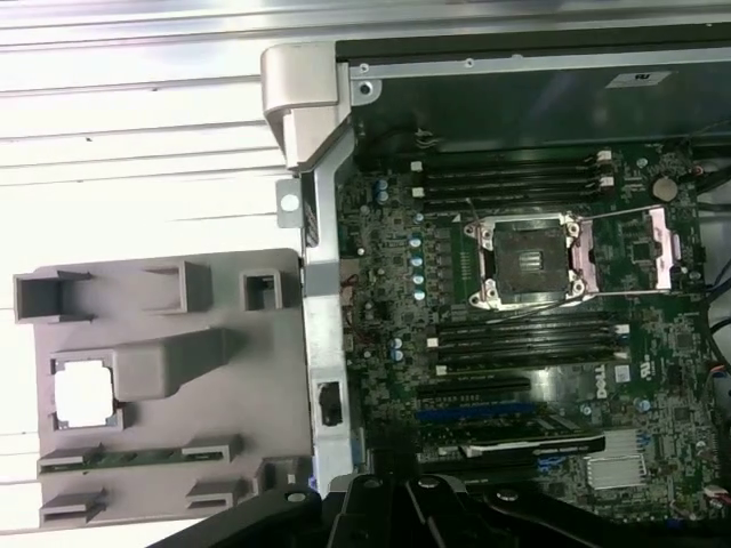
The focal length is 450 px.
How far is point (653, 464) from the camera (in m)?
0.358
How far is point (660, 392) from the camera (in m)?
0.360
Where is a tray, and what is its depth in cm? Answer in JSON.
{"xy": [115, 331], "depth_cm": 36.3}
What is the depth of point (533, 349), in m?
0.357
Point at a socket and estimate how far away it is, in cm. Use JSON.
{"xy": [528, 260], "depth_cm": 35.7}
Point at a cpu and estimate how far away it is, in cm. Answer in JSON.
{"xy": [83, 392], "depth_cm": 34.6}
